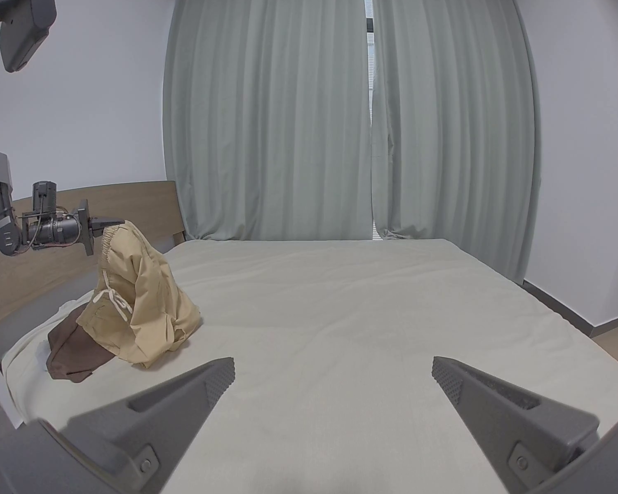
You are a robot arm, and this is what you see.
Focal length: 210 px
1. how far away is pixel (321,335) from the camera in this shot
Give it in mm.
~518 mm
2. Where along the depth axis is pixel (483,232), counting from the camera? Give it in mm.
~1256 mm
3. Say how far pixel (483,232) is from pixel (263,374). Give it in mm.
~1651 mm
4. Could you figure out which of pixel (389,171) and pixel (263,374) is farther away?
pixel (389,171)
